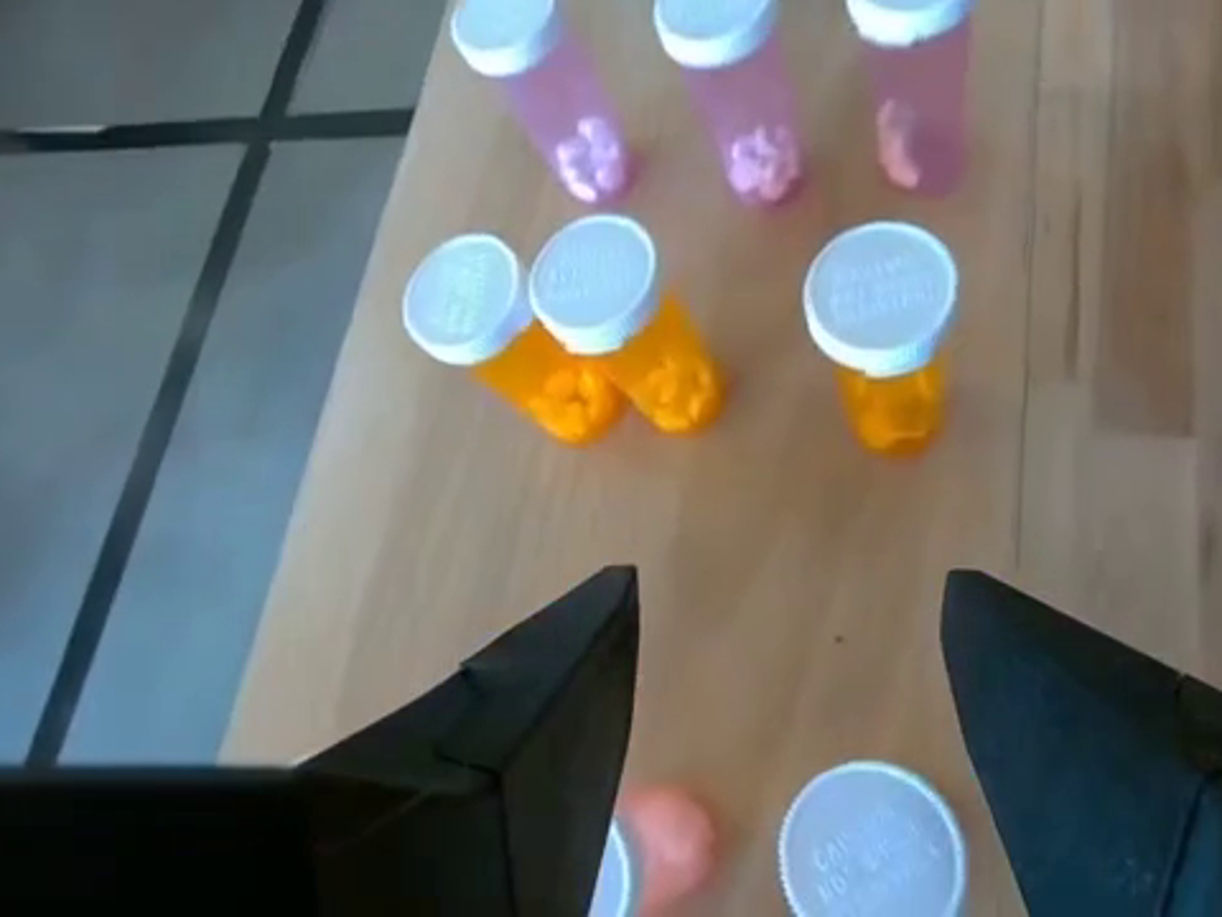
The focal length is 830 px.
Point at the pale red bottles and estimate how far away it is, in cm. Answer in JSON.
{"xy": [871, 836], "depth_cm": 11.6}
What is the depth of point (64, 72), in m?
1.99
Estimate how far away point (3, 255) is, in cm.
182.7
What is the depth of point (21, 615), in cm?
150.3
